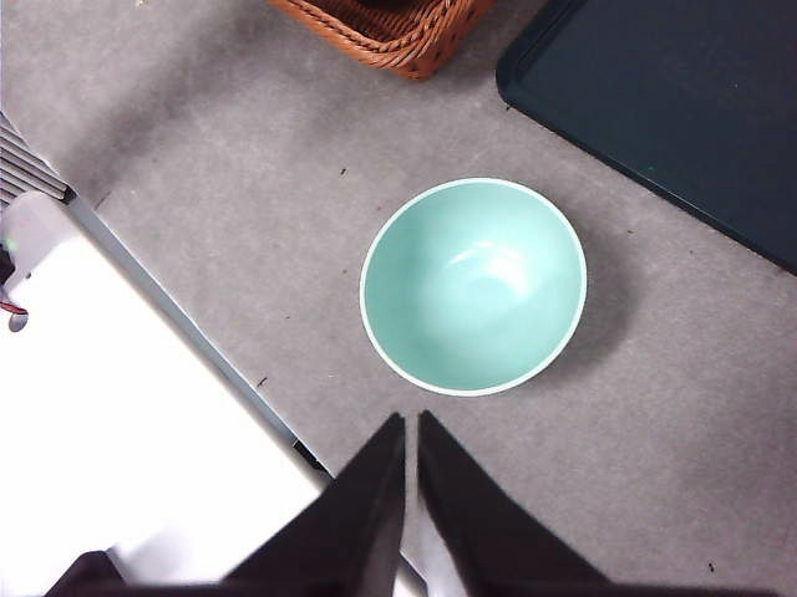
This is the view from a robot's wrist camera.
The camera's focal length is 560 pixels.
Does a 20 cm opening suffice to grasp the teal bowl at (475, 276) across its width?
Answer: Yes.
